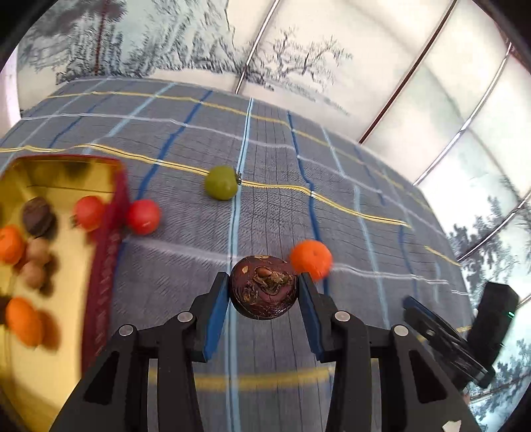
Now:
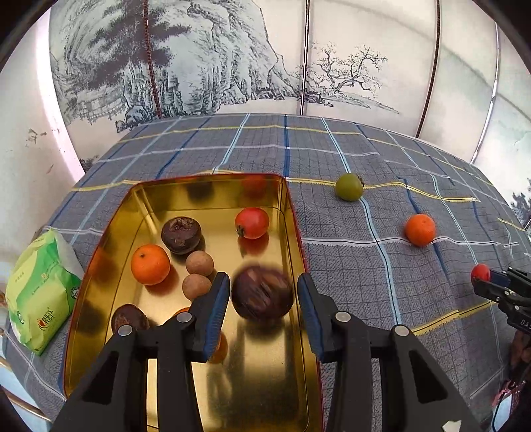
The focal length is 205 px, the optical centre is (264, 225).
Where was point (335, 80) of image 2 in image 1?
[284, 64]
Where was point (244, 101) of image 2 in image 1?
[179, 69]
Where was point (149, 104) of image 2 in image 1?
[89, 59]
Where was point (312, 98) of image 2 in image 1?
[252, 78]
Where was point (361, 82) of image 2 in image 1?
[313, 73]
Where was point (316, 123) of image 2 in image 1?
[239, 103]
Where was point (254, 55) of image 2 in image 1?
[205, 22]
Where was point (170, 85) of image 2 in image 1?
[114, 41]
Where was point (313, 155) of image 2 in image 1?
[207, 138]
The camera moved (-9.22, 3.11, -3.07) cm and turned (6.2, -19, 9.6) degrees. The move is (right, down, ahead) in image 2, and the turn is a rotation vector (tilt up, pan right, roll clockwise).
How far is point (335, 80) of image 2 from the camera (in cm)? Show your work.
In image 1: (284, 64)
Lens distortion: too large to triangulate
Estimated depth ≈ 52.4 cm
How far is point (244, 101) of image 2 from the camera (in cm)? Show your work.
In image 1: (179, 69)
Lens distortion: too large to triangulate
Estimated depth ≈ 58.4 cm
